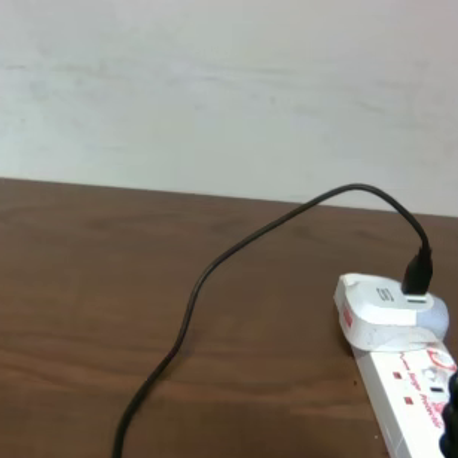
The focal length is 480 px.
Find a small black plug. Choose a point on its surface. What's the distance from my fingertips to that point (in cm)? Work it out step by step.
Where the fingertips would meet: pixel (189, 442), depth ≈ 9.5 cm
Small black plug: pixel (418, 275), depth ≈ 33.5 cm
Ahead = object depth - fingertip depth = 33.5 - 9.5 = 24.0 cm
Right of the fingertips ≈ 15.9 cm
Down from the fingertips ≈ -2.7 cm
Total distance = √(ahead² + right² + down²) = √(24.0² + 15.9² + (-2.7)²) = 28.9 cm
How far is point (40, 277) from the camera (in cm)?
43.5
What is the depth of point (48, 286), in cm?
42.4
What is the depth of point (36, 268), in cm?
44.9
